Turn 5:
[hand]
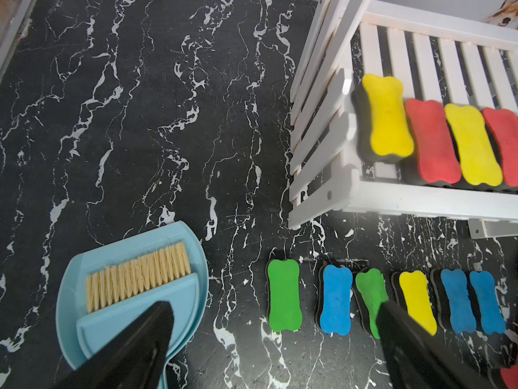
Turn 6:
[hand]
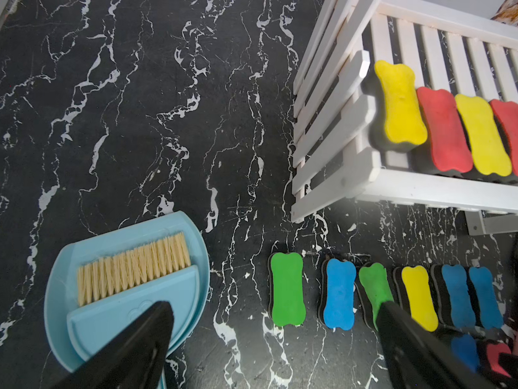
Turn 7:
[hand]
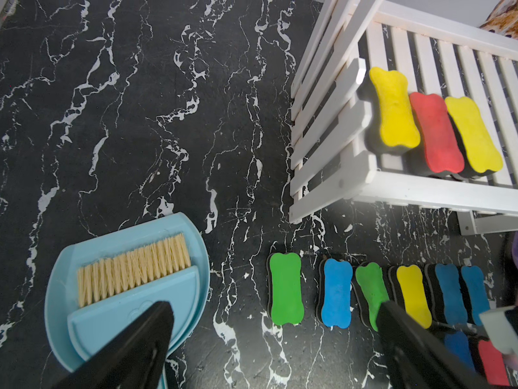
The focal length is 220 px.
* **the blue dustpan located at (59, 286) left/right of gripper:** left
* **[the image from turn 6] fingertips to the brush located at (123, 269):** 21 cm
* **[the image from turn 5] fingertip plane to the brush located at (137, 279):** 11 cm
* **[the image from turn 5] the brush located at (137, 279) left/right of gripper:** left
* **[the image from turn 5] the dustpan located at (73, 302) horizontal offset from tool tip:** 21 cm left
